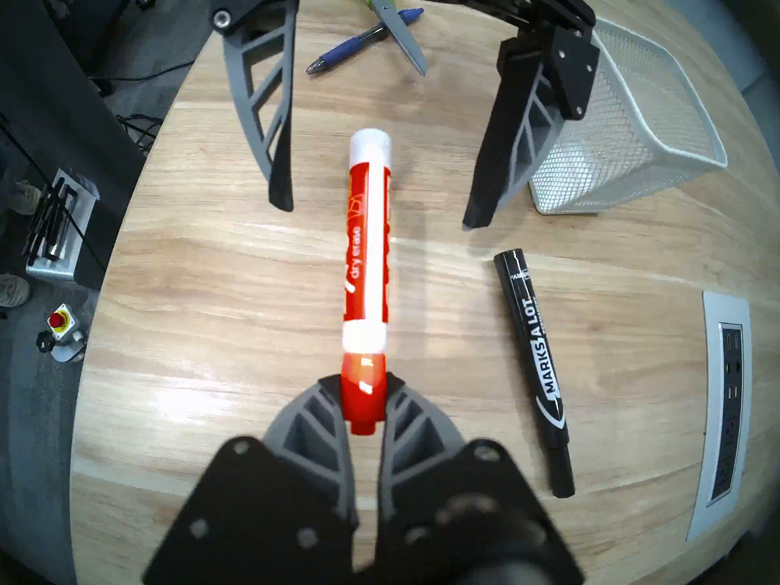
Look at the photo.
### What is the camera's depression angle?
roughly 73°

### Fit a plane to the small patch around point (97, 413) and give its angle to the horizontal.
roughly 0°

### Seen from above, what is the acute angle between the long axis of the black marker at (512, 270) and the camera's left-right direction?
roughly 77°

